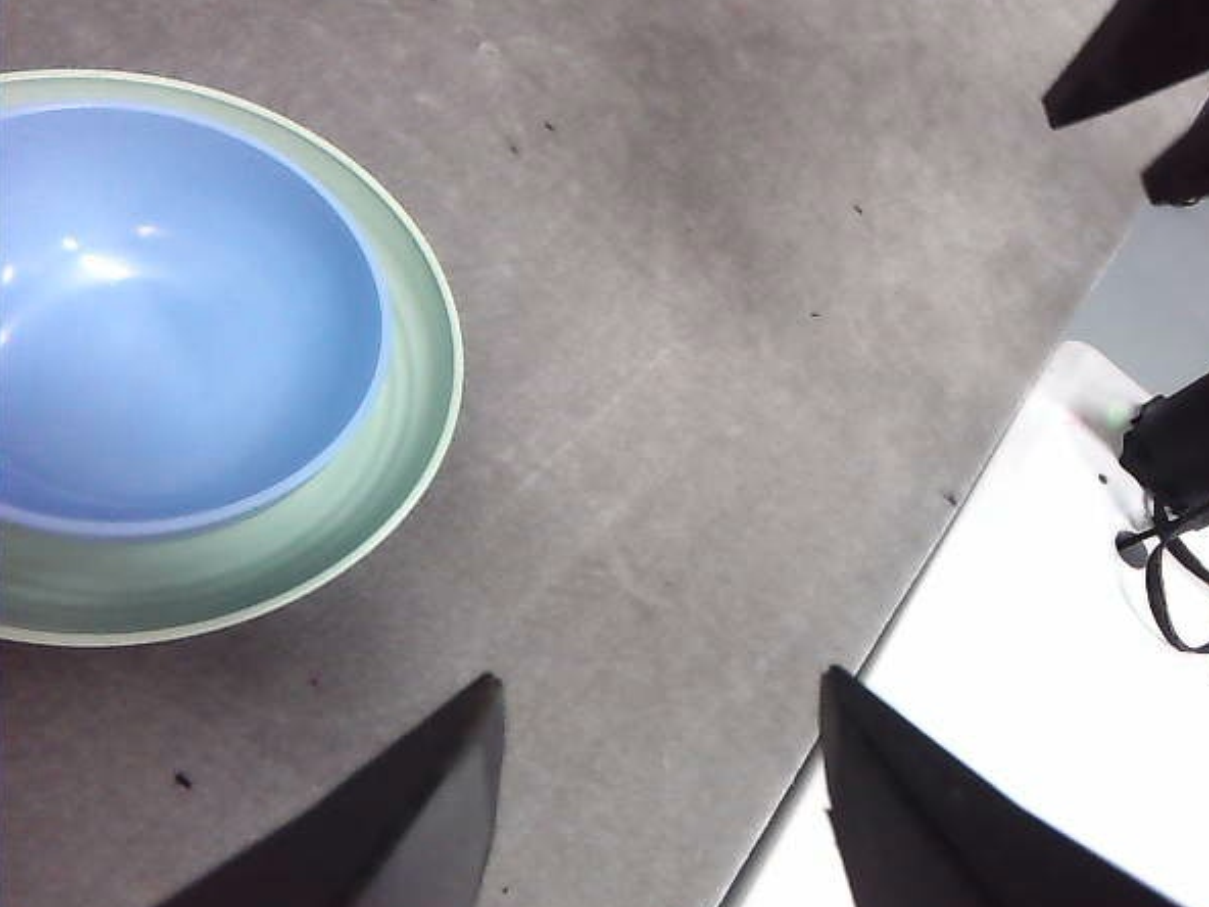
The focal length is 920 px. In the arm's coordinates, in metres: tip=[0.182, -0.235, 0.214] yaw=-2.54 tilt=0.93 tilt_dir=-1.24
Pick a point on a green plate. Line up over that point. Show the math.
Green plate: pixel (66, 591)
Where the gripper would land: (454, 876)
Offset right in the image ≈ -0.109 m
Offset up in the image ≈ 0.054 m
Image right, in the arm's axes = (cos(yaw), sin(yaw)) = (cos(-2.54), sin(-2.54)) = (-0.824, -0.566)
Image up, in the arm's axes = (-sin(yaw), cos(yaw)) = (0.566, -0.824)
Move = offset right · image right + offset up · image up = -0.109 · (-0.824, -0.566) + 0.054 · (0.566, -0.824) = (0.120, 0.017) m
Target = tip + move = (0.182, -0.235) + (0.120, 0.017) = (0.302, -0.218) m
Length of the move = √(0.120² + 0.017²) = 0.121 m
Already lined up (within 0.02 m)? 0.121 ≥ 0.02, so no
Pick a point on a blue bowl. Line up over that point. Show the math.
Blue bowl: pixel (192, 301)
Where the gripper would land: (454, 876)
Offset right in the image ≈ -0.104 m
Offset up in the image ≈ 0.155 m
Image right, in the arm's axes = (cos(yaw), sin(yaw)) = (cos(-2.54), sin(-2.54)) = (-0.824, -0.566)
Image up, in the arm's axes = (-sin(yaw), cos(yaw)) = (0.566, -0.824)
Move = offset right · image right + offset up · image up = -0.104 · (-0.824, -0.566) + 0.155 · (0.566, -0.824) = (0.173, -0.069) m
Target = tip + move = (0.182, -0.235) + (0.173, -0.069) = (0.355, -0.304) m
Length of the move = √(0.173² + (-0.069)²) = 0.186 m
Already lined up (within 0.02 m)? 0.186 ≥ 0.02, so no
